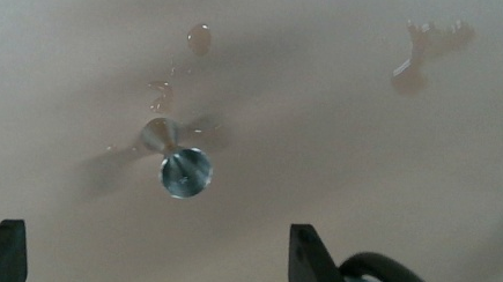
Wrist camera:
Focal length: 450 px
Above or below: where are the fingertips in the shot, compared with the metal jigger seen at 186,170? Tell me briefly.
In the shot, the fingertips are below the metal jigger seen at 186,170.
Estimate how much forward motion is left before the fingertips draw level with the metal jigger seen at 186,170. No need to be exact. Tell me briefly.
24 cm from the fingertips.
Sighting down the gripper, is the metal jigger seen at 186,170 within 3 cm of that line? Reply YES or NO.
NO
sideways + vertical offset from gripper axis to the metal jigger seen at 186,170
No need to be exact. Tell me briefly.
Shift 1 cm to the right and 5 cm down.
